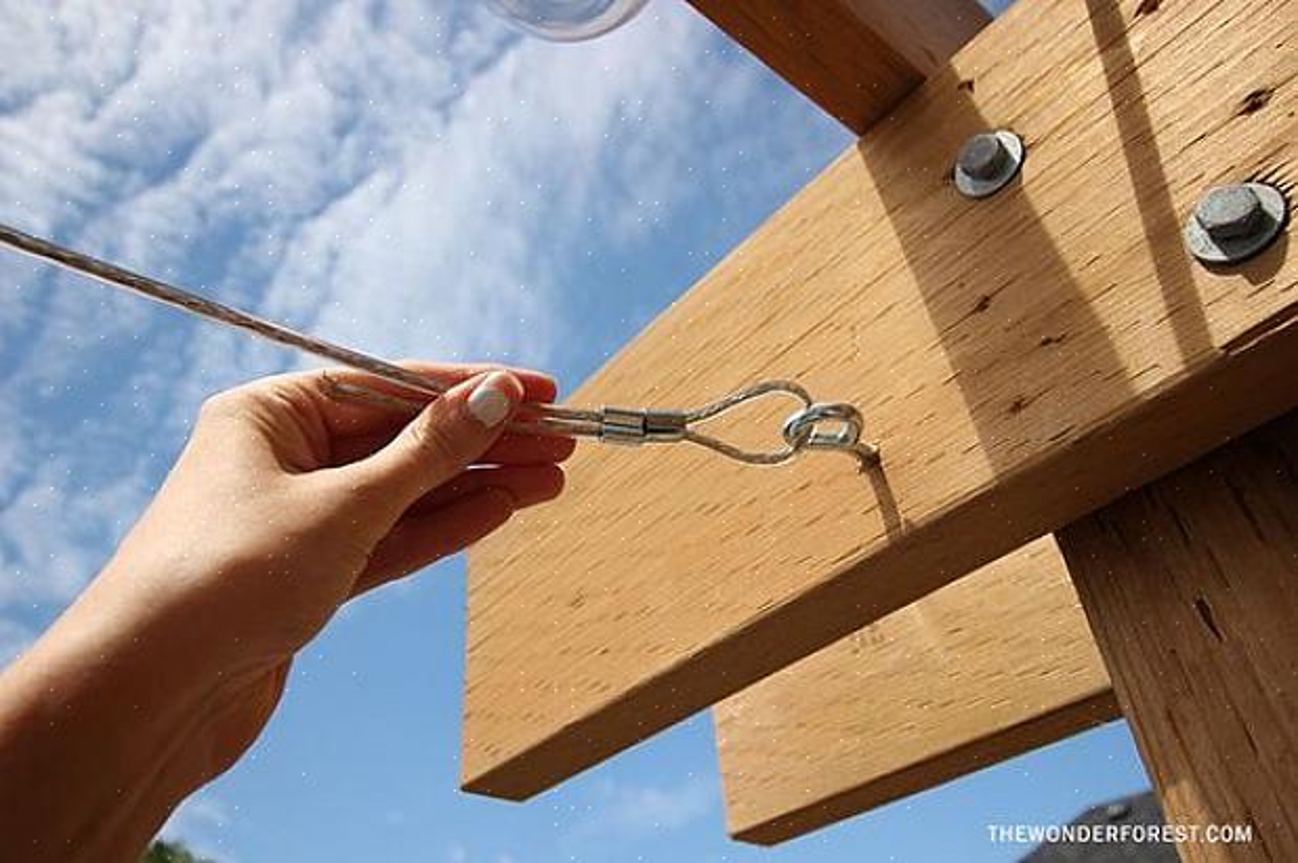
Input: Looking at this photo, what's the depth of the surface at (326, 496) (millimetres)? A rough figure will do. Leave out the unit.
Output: 667
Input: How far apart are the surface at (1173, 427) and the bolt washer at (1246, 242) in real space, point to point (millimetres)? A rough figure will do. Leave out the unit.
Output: 63
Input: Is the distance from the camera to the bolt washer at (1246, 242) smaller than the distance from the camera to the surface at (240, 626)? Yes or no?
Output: yes
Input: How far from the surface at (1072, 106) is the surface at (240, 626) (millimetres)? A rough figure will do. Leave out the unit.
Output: 344
